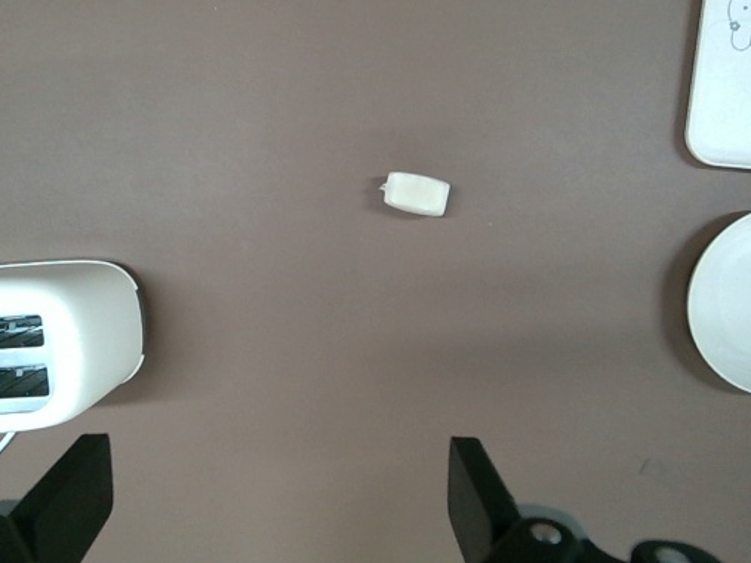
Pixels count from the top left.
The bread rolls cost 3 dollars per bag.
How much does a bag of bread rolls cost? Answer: A bag of bread rolls costs 3 dollars.
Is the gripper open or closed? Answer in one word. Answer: Open
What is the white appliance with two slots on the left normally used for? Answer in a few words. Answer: Toasting bread
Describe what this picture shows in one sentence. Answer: A black gripper is above a brownish-grey surface with a white two-slot toaster on the left, a small white object near the middle, and a round white plate and a white rounded-corner item partly in view on the right.
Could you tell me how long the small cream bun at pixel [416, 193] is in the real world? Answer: approx. 0.069 metres
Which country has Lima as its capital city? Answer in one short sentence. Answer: Lima is the capital of Peru.
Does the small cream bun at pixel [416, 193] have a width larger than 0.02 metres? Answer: yes
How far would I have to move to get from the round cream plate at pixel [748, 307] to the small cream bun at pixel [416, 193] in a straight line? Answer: approx. 0.377 metres
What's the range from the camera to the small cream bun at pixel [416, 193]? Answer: approx. 0.569 metres
